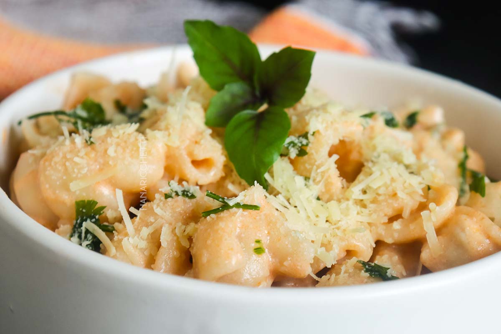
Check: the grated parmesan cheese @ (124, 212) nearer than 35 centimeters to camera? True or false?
true

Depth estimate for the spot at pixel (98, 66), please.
31.5 centimeters

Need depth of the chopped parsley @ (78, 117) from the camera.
27.9 centimeters

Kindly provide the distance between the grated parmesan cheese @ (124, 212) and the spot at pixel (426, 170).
9.3 centimeters

